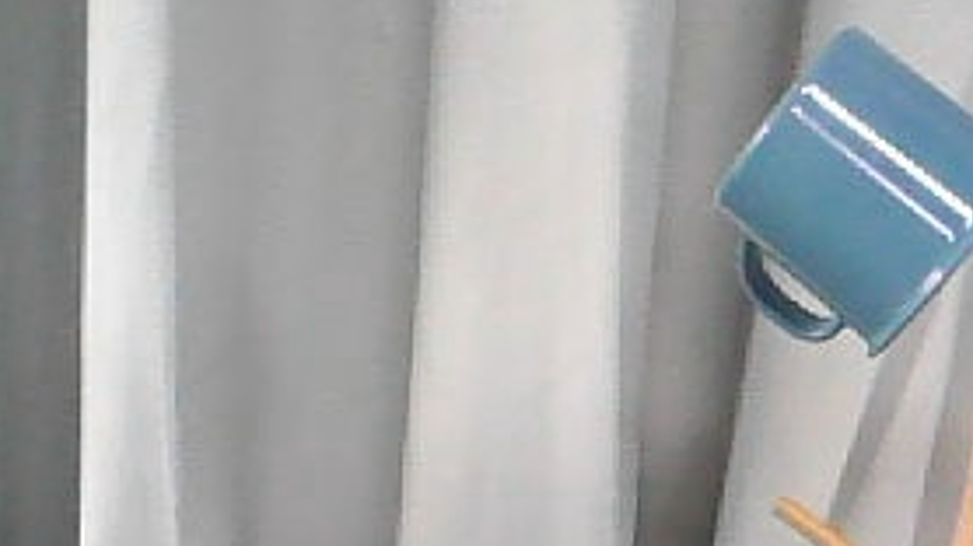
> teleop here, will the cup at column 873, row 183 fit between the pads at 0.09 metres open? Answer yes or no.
yes
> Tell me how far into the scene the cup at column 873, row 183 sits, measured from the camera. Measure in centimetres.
47.1
